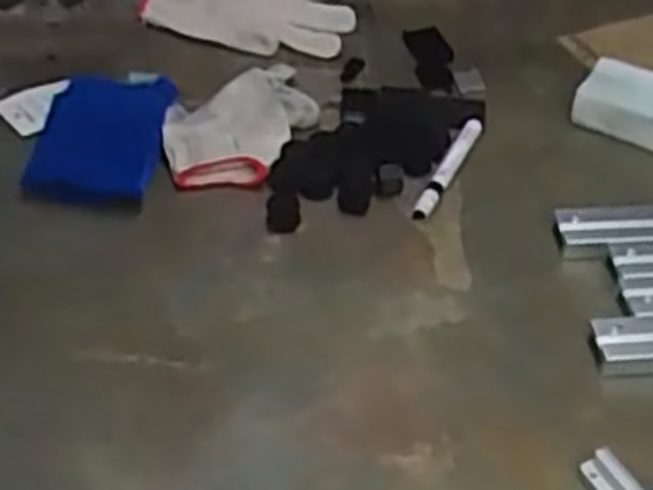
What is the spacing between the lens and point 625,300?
791 millimetres

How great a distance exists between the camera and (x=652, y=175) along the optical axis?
3.069 ft

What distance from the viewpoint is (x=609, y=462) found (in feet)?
2.207

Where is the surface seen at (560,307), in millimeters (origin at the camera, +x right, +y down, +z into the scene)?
(183, 49, 799)

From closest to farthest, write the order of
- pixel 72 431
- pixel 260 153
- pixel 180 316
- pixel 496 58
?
pixel 72 431, pixel 180 316, pixel 260 153, pixel 496 58

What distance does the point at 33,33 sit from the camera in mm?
1055

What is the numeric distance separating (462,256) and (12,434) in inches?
14.79

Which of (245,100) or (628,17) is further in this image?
(628,17)

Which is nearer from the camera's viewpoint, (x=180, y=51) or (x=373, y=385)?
(x=373, y=385)

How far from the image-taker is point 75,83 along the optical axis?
94.4 centimetres

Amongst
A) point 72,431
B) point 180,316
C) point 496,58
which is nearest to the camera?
point 72,431

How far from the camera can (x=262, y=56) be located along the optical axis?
1.034 meters

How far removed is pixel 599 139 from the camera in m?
0.964

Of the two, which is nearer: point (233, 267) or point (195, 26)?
point (233, 267)

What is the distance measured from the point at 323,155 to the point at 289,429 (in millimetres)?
304

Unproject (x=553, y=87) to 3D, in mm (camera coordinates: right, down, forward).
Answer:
(222, -153, 1012)

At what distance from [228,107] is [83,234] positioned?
0.178m

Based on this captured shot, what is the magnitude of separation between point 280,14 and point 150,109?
8.15 inches

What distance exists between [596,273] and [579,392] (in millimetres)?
132

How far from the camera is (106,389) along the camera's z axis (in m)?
0.721

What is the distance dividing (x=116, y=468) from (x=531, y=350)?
31.5cm

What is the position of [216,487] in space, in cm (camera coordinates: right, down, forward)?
(-7.1, 15.6, 65.7)

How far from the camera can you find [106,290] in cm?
77.8
